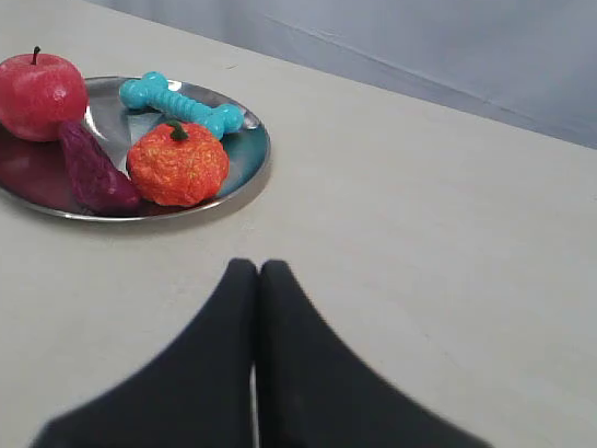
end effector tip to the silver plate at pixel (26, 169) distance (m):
0.387
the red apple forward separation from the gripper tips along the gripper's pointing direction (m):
0.356
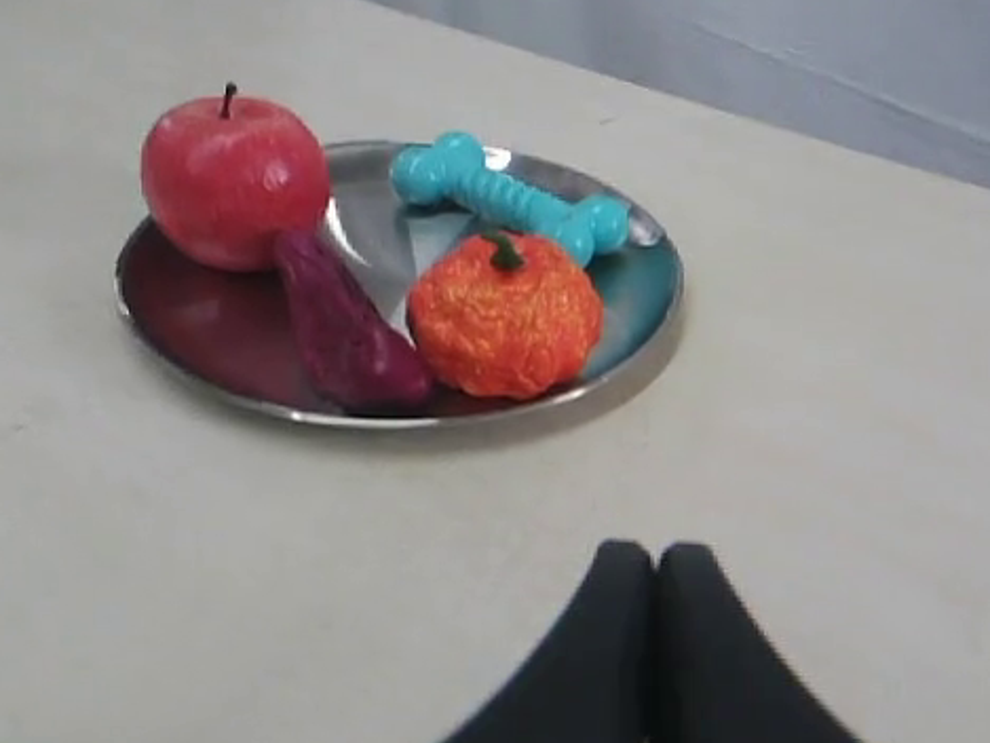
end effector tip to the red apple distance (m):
0.404
